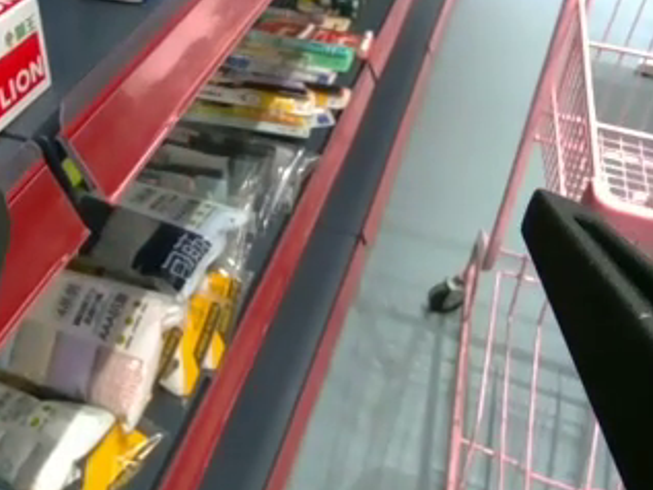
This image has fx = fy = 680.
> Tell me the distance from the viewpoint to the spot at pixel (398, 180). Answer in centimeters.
170.8 centimeters.
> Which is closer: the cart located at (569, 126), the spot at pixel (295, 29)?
The cart located at (569, 126).
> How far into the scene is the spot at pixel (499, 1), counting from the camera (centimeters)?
248.1 centimeters.
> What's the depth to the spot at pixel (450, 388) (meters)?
1.329 meters.
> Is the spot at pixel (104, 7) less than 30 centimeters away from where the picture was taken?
No.
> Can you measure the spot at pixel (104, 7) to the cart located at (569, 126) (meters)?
0.574 meters.
